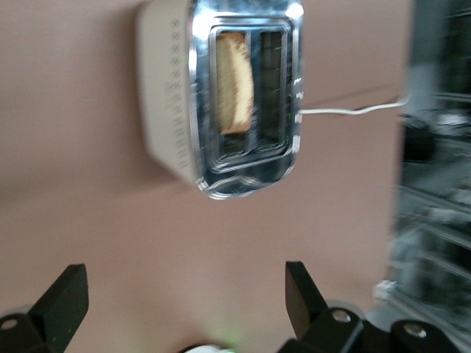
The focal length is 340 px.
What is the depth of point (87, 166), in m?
0.489
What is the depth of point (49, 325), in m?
0.114
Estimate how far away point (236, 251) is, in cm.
67.3
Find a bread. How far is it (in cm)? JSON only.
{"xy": [232, 94], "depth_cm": 36.5}
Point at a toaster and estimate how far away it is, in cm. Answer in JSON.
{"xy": [165, 109], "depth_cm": 42.2}
